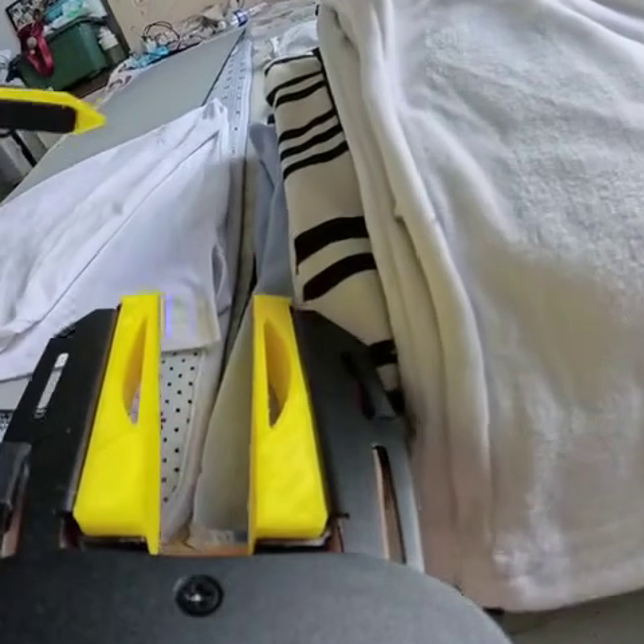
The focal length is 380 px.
<question>For this image, determine the depth of the spot at pixel (x=361, y=238).</question>
<answer>Somewhere near 0.18 metres.</answer>
<question>Which object, the spot at pixel (x=251, y=8) or the spot at pixel (x=153, y=20), has more distance to the camera?</question>
<answer>The spot at pixel (x=153, y=20) is the farther one.</answer>
<question>Next: the spot at pixel (x=130, y=46) or the spot at pixel (x=46, y=62), which is closer to the camera?</question>
<answer>It looks like the spot at pixel (x=46, y=62) is nearer.</answer>
<question>What depth does the camera see the spot at pixel (x=3, y=62) at?</question>
<answer>Depth: 1.33 metres.</answer>
<question>Find the depth of the spot at pixel (x=169, y=0).</question>
<answer>About 1.62 metres from the camera.</answer>
